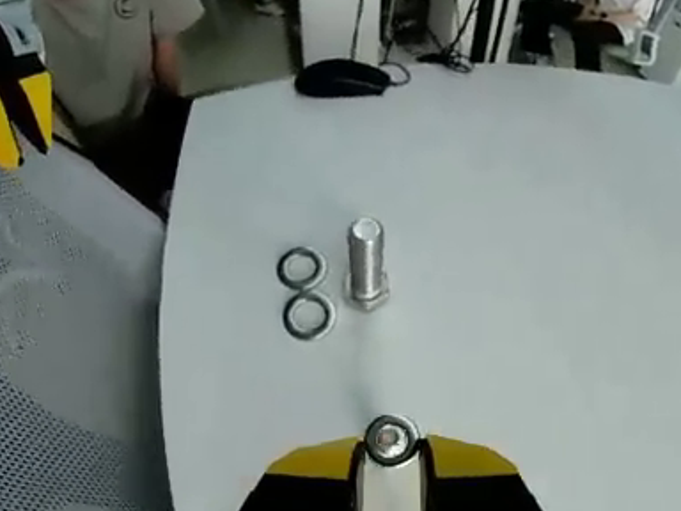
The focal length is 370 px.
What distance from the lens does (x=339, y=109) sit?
0.40m

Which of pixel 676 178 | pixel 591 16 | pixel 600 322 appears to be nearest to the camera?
pixel 600 322

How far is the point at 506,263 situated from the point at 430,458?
0.21 metres

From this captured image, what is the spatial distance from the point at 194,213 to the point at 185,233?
2.2cm

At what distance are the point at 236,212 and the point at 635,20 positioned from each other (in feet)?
7.91

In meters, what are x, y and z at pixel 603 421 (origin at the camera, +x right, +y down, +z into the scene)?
(0.170, 0.108, 0.183)

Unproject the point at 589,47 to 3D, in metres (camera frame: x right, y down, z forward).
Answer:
(1.370, -1.220, 1.533)

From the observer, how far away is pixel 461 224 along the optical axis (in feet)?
0.94

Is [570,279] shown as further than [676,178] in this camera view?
No

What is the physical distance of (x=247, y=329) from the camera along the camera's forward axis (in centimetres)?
24.5

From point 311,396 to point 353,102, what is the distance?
0.33m

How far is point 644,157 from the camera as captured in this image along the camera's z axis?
34.9 centimetres

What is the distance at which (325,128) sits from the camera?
0.38 meters

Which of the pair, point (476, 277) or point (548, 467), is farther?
point (476, 277)

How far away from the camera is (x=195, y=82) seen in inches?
91.10

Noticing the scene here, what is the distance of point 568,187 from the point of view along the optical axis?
0.31m

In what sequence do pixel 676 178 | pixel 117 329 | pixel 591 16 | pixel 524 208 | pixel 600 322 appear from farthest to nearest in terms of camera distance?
pixel 591 16, pixel 676 178, pixel 524 208, pixel 117 329, pixel 600 322

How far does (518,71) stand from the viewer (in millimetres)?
467

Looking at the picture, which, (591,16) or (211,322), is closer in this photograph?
(211,322)

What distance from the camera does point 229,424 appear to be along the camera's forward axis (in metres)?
0.20

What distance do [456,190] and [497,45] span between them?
6.353 feet

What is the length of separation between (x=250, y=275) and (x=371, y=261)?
10.3 centimetres

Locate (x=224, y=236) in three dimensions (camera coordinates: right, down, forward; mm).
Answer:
(-95, -16, 296)
